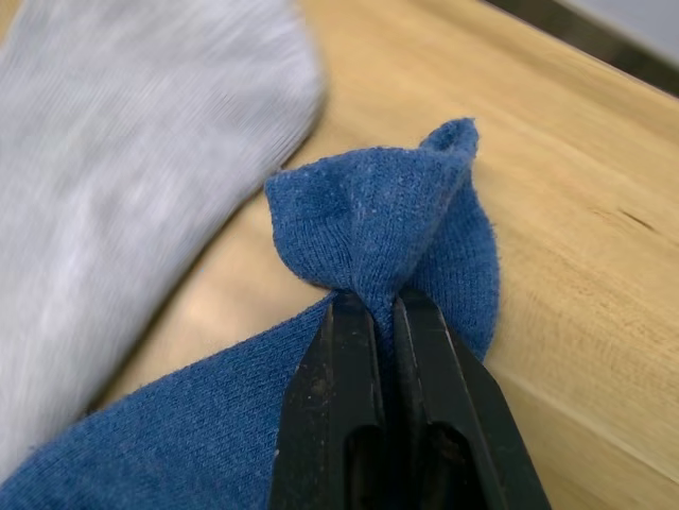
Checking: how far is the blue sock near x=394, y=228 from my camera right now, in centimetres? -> roughly 8.8 centimetres
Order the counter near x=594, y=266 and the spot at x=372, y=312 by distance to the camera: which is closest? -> the spot at x=372, y=312
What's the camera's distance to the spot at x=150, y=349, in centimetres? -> roughly 11.4 centimetres
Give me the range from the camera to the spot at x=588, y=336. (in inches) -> roughly 4.7 inches
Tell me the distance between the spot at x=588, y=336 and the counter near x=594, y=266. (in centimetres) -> roughly 2.3 centimetres
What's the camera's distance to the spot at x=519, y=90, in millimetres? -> roughly 152 millimetres
